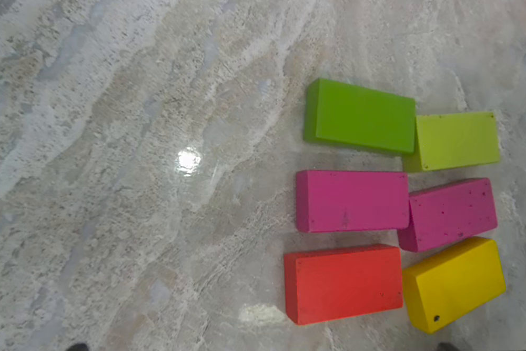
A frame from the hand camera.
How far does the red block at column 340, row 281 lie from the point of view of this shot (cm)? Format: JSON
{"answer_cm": 17.4}

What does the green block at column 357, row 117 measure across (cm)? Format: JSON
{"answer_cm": 3.0}

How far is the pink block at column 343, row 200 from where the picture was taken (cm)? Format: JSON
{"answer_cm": 17.8}

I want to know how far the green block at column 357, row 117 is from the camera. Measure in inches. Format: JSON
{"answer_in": 7.2}

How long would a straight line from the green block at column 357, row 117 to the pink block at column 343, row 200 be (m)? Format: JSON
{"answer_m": 0.041}

